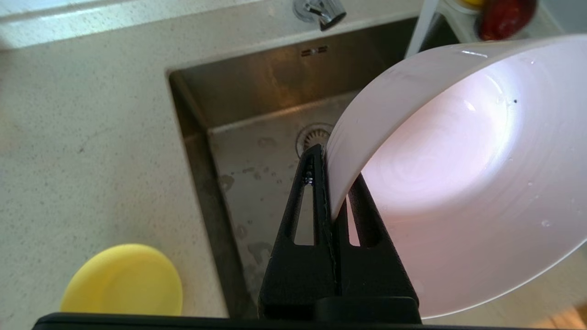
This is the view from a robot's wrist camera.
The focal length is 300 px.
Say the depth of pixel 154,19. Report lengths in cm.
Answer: 45.9 cm
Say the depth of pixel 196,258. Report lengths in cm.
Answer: 36.8 cm
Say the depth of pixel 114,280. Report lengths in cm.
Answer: 34.0 cm
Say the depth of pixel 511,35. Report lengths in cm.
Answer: 44.7 cm
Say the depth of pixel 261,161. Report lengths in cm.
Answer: 60.5 cm
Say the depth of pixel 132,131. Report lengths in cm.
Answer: 40.4 cm
